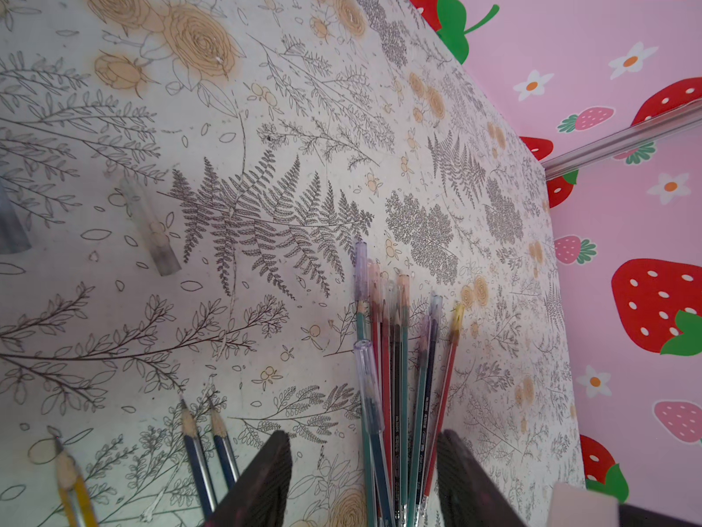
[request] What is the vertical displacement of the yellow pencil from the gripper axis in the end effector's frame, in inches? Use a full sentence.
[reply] Aligning the fingers with the yellow pencil, as seen in the wrist camera, takes a vertical move of 1.7 inches down.
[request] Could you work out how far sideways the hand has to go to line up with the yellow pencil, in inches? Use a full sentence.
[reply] The left-right offset of the yellow pencil with respect to the end effector is 4.7 inches left.
